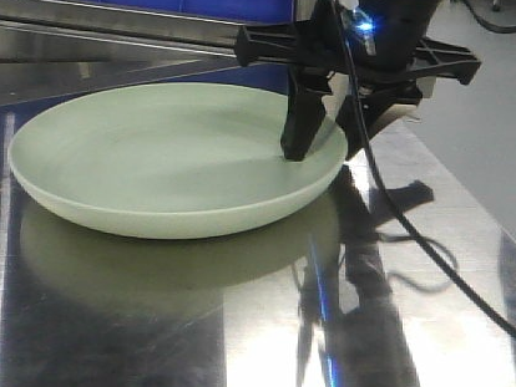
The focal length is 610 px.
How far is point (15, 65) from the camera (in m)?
0.714
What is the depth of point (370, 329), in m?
0.434
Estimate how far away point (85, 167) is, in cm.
42.9
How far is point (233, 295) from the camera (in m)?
0.340
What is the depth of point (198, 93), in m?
0.517
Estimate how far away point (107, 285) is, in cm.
34.5
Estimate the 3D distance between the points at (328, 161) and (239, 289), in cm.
11.9
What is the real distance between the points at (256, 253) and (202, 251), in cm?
3.1
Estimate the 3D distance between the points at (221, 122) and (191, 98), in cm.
3.5
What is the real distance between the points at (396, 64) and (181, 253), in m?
0.170
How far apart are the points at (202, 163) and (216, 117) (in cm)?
8.8
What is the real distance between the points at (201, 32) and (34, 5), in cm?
20.2
